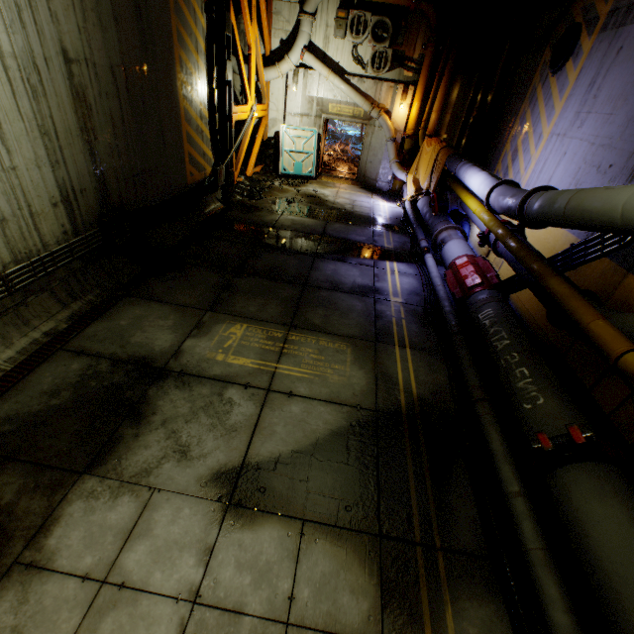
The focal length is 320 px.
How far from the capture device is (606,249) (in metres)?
4.61

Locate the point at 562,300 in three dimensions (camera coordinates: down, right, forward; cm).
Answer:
(-20, 301, 389)

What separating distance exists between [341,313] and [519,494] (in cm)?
377

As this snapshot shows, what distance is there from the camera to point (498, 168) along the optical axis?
8773mm

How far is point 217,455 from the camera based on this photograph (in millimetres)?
3502

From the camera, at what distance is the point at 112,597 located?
2467mm

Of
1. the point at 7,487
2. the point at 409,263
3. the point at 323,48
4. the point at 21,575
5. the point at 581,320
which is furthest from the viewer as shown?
the point at 323,48

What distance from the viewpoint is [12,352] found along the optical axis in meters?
4.23

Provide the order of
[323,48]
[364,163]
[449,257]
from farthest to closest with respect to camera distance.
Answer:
[364,163]
[323,48]
[449,257]

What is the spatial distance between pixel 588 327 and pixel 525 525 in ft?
7.02

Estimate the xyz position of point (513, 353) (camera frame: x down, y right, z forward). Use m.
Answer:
(0.52, 2.84, 4.57)

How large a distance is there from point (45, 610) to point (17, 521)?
834mm

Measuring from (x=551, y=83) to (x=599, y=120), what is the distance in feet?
8.20

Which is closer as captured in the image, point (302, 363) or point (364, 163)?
point (302, 363)

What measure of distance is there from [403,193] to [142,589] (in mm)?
14033

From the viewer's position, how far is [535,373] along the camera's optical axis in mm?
4164

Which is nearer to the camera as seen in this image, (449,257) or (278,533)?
(278,533)

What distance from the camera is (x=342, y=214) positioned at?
11.1 metres

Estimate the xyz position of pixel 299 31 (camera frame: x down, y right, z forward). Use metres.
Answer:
(-10.80, -0.66, 11.98)

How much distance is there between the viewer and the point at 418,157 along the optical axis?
496 inches

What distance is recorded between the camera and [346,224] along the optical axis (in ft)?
33.9

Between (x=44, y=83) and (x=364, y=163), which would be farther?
(x=364, y=163)

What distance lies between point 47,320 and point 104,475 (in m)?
2.89
